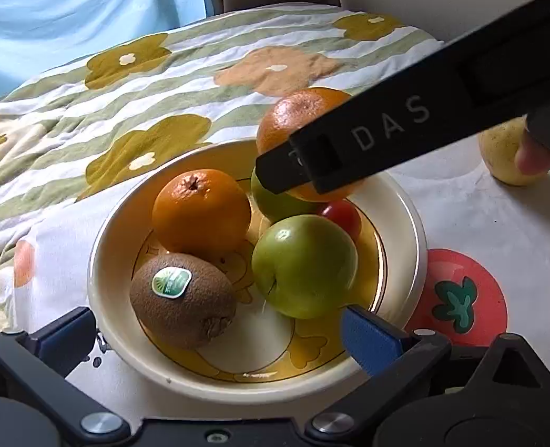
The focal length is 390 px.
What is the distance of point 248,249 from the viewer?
0.834ft

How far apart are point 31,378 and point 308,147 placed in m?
0.086

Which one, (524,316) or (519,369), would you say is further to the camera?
(524,316)

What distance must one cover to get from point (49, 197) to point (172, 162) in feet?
1.602

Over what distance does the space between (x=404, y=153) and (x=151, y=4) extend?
158.0 cm

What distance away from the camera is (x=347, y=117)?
92 millimetres

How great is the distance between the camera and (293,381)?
0.603 ft

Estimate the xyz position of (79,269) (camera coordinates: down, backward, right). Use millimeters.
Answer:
(34, -259, -141)

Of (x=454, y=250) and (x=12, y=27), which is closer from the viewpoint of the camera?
(x=454, y=250)

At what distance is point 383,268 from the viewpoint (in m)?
0.232

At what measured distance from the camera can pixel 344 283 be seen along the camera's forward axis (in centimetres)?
19.2

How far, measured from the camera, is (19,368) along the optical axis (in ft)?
0.222

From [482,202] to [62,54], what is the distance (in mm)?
1505

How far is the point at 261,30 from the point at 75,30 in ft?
2.480

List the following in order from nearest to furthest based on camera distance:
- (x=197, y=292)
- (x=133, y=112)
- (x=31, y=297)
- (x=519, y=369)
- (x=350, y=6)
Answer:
(x=519, y=369)
(x=197, y=292)
(x=31, y=297)
(x=133, y=112)
(x=350, y=6)

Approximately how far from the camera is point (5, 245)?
559 mm

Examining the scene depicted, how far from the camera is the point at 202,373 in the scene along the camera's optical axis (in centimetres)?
19.3

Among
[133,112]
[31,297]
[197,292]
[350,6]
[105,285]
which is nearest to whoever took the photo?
[197,292]

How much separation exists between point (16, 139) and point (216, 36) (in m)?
0.632

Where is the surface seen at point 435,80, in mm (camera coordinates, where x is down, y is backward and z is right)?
(-30, -75, 35)

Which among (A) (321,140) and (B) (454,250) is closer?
(A) (321,140)

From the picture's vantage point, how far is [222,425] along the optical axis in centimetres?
6.0

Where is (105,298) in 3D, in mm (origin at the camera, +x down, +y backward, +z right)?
(43, -204, -95)
